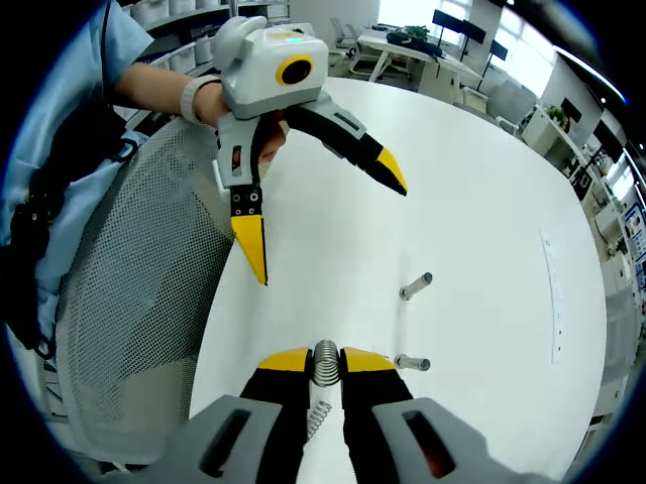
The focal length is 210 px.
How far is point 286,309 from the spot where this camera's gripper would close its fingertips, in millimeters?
115

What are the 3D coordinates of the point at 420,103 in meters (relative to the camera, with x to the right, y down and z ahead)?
(0.272, -0.429, 0.470)

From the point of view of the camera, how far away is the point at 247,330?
0.706ft

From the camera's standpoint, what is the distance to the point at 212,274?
10.99 inches

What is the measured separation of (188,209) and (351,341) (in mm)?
263

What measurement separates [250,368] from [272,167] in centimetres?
29.0

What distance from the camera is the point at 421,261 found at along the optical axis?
0.259 m

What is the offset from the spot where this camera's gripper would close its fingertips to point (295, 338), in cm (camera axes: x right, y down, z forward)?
(-3.9, 3.4, 9.0)

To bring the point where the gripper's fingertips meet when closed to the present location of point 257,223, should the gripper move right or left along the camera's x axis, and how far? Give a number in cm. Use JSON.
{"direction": "left", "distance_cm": 5.1}

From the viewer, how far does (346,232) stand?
272 mm

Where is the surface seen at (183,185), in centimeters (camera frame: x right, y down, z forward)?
(-18.7, -8.4, 22.2)

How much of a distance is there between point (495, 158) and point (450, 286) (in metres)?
0.417

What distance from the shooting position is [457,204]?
0.305 metres

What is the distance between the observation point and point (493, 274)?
0.252 m

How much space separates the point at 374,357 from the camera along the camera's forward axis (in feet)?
0.307

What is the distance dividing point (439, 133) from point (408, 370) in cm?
48.9

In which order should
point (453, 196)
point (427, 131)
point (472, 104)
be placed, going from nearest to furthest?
1. point (453, 196)
2. point (427, 131)
3. point (472, 104)

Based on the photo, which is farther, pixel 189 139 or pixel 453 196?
pixel 453 196

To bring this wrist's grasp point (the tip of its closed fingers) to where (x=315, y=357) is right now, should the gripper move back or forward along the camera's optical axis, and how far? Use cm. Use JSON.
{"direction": "back", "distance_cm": 2.1}

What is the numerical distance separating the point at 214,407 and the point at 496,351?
12.90 inches

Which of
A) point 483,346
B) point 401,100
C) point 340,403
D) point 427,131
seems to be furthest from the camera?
point 401,100

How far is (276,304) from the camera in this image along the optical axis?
23.0 centimetres

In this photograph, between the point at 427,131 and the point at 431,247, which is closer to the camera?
the point at 431,247

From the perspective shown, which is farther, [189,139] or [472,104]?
[472,104]

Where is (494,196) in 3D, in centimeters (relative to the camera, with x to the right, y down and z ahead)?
(33.6, -10.9, 32.3)

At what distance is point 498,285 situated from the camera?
9.63 inches

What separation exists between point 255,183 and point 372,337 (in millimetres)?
192
